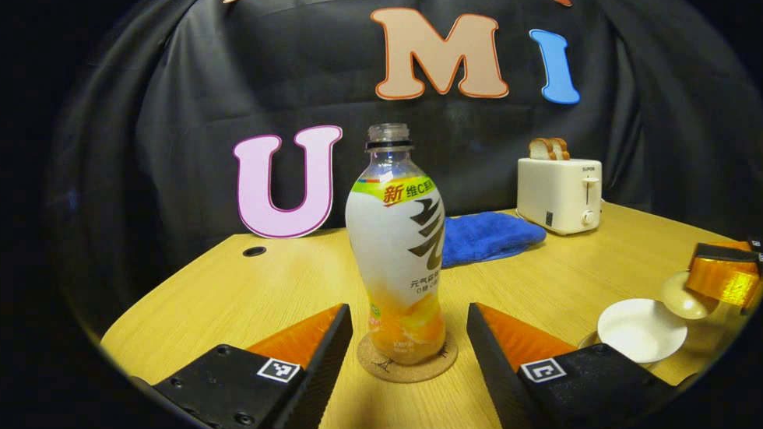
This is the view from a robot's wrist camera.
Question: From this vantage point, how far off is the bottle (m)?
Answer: 0.117 metres

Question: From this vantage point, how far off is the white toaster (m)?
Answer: 0.408 metres

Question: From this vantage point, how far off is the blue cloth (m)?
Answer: 0.395 metres

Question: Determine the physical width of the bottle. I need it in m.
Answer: 0.050 metres

